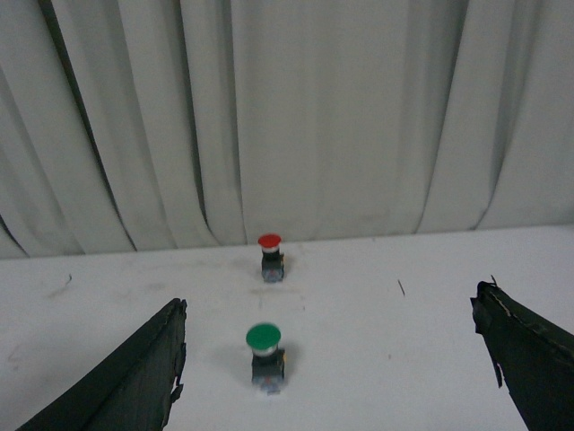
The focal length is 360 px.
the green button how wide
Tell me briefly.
Something like 35 millimeters.
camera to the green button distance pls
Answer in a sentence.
It's roughly 381 millimeters from the lens.
